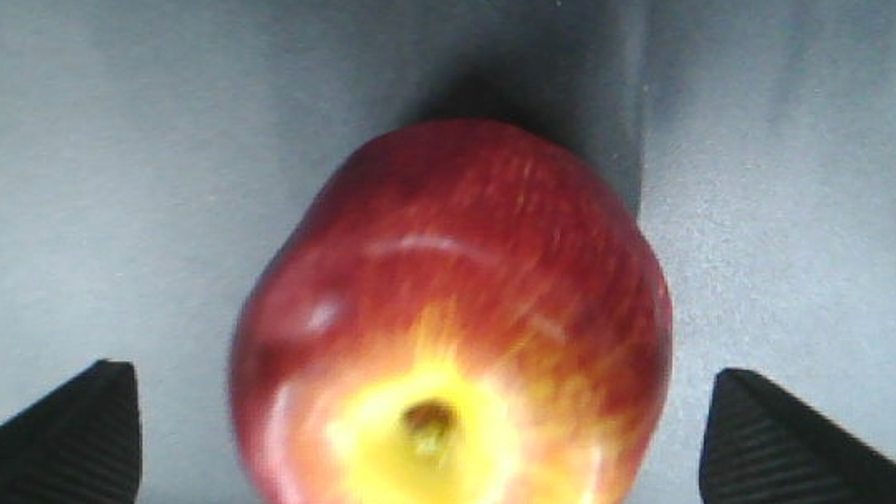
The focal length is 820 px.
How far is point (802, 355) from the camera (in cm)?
18.6
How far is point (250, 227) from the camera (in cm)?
19.8
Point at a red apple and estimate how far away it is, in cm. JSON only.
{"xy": [451, 350], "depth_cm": 11.8}
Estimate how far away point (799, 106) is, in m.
0.165
